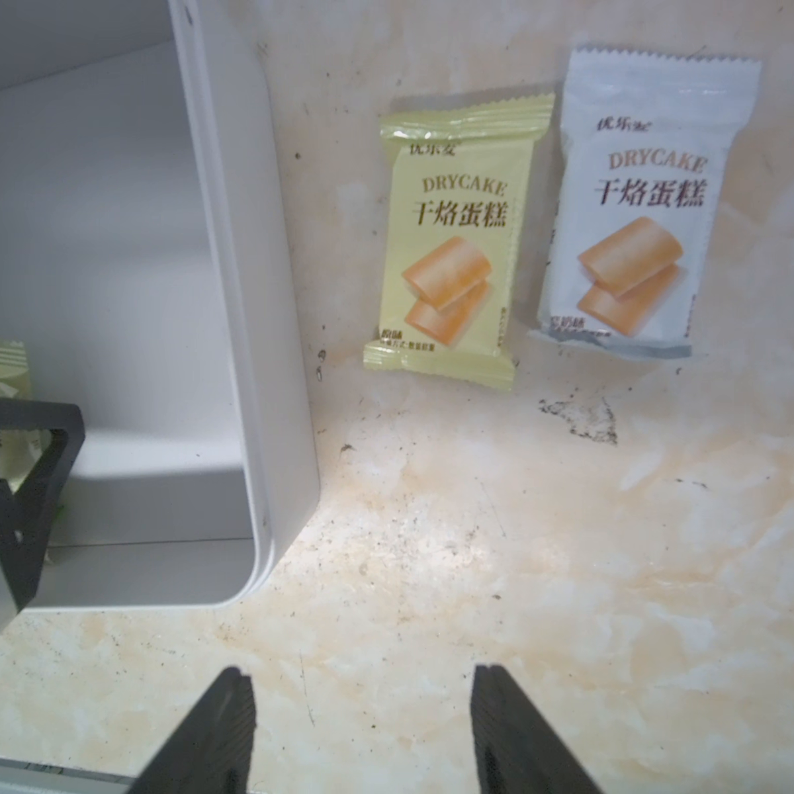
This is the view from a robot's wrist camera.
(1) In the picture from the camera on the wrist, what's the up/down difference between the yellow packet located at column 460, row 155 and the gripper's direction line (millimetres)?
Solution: The up/down move of the end effector in its own frame that lines it up with the yellow packet located at column 460, row 155 is 93 mm up.
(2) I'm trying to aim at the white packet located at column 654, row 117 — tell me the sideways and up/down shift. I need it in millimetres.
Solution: The alignment correction needed for the white packet located at column 654, row 117 in the gripper frame is 86 mm right and 103 mm up.
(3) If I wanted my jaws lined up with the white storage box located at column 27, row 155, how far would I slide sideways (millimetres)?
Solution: Taken left-right from the claw, the white storage box is located 137 mm left.
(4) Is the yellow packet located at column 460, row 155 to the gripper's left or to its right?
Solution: From the hand's current position, the yellow packet located at column 460, row 155 is to the right.
